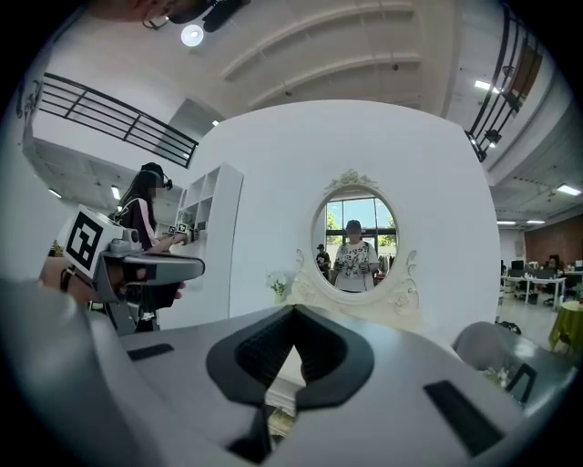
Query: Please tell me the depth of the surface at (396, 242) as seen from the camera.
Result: Around 23.2in
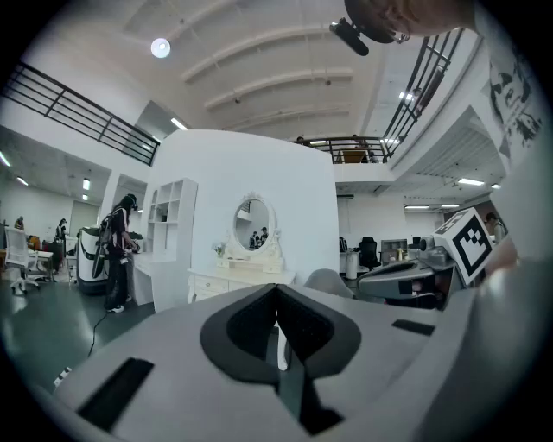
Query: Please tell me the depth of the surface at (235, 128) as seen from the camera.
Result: Around 186.8in
